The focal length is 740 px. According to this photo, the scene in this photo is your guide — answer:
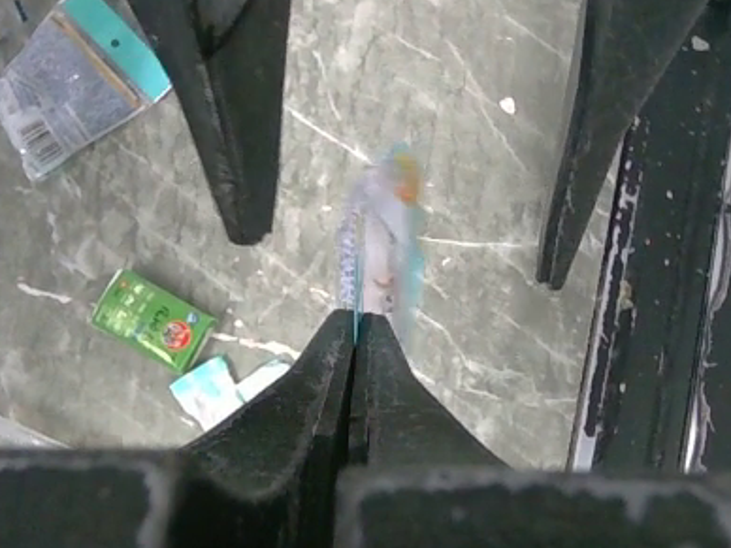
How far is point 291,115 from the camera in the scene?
43.3 cm

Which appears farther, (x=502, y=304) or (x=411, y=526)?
(x=502, y=304)

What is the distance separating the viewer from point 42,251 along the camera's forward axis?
416mm

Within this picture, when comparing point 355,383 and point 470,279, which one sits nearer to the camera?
point 355,383

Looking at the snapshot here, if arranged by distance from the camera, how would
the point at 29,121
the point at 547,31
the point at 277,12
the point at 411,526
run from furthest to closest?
the point at 547,31 → the point at 29,121 → the point at 277,12 → the point at 411,526

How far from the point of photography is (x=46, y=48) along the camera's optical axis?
41.8 cm

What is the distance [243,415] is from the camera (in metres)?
0.09

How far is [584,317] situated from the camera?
16.49 inches

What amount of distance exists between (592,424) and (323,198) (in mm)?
198

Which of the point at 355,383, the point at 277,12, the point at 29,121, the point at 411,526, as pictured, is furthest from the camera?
the point at 29,121

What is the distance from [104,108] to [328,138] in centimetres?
12.9

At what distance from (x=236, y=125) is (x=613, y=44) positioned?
2.71 inches

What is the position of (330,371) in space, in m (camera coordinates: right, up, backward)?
(-0.005, -0.014, -0.110)

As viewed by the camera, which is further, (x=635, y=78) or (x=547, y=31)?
(x=547, y=31)

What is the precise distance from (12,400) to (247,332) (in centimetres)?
13.0

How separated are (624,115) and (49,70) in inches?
15.04

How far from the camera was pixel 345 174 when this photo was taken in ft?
1.40

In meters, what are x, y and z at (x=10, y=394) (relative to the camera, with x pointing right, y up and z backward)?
(-0.191, -0.065, -0.404)

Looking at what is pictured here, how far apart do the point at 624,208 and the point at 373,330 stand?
13.28 inches

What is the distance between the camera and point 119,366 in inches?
16.05

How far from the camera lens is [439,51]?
0.44 m

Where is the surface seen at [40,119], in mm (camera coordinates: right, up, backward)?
(-180, 86, -411)

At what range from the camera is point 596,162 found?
125 mm
